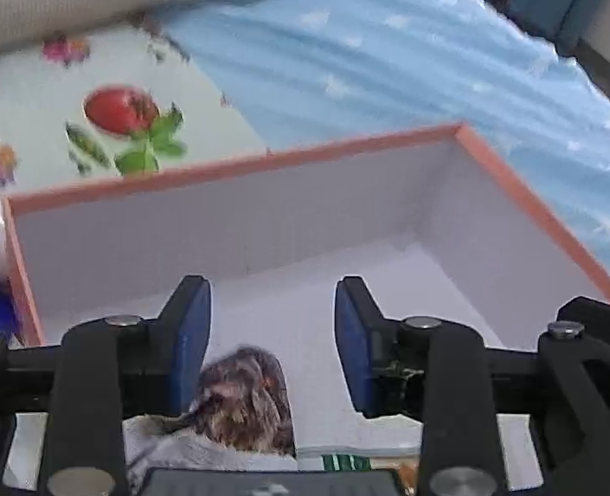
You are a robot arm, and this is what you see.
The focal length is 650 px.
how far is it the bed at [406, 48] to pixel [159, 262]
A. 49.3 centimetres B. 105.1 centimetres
A.
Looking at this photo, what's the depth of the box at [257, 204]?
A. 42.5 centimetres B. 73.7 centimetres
A.
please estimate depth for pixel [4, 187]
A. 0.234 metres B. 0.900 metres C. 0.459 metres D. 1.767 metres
C.
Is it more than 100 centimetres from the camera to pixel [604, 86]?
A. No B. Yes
B.
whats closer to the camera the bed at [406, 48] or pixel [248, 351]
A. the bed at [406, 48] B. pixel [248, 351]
B.
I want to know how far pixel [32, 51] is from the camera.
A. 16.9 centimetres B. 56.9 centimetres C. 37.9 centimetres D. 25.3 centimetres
B.
